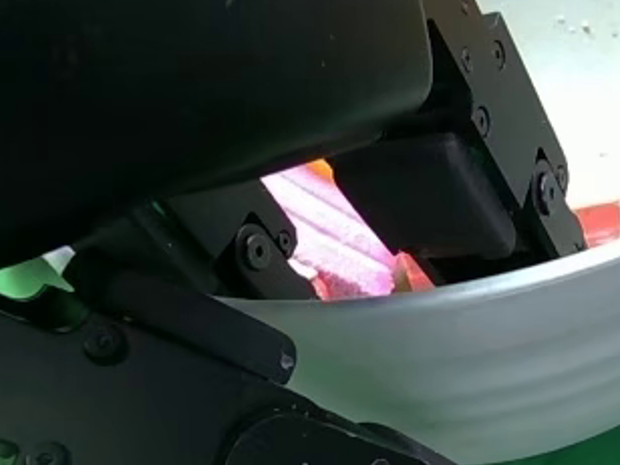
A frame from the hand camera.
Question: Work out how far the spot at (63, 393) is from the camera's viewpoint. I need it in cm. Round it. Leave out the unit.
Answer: 10

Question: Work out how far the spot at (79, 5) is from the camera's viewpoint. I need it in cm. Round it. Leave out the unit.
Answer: 8

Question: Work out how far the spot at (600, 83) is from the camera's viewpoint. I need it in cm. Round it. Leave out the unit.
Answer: 27

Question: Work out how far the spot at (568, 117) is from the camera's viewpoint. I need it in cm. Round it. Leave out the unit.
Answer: 28

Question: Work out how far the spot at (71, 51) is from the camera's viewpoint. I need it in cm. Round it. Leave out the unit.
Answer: 7

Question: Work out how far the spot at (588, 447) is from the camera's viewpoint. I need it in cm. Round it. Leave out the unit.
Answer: 20

